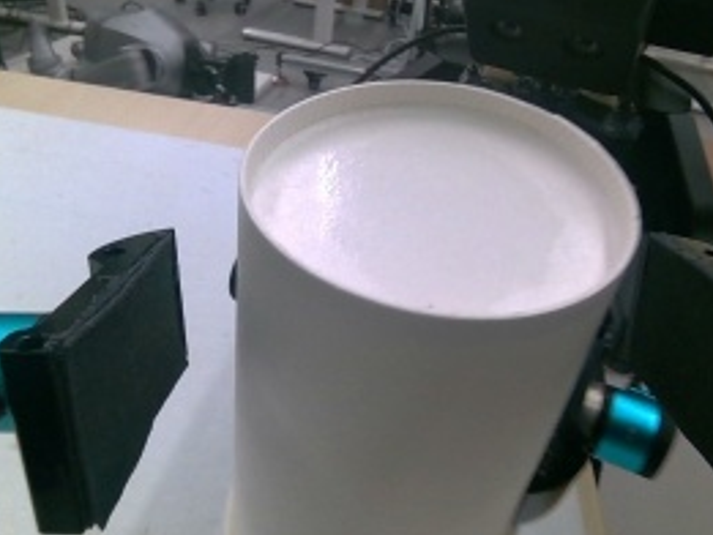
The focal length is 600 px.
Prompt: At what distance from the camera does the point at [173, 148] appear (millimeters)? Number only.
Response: 447

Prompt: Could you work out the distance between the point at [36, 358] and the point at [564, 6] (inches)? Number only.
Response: 4.9

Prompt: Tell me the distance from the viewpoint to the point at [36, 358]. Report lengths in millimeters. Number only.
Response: 67

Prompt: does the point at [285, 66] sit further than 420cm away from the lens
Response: No

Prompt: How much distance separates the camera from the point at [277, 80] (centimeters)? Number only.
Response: 221.6

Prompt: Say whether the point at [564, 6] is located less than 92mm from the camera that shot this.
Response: No

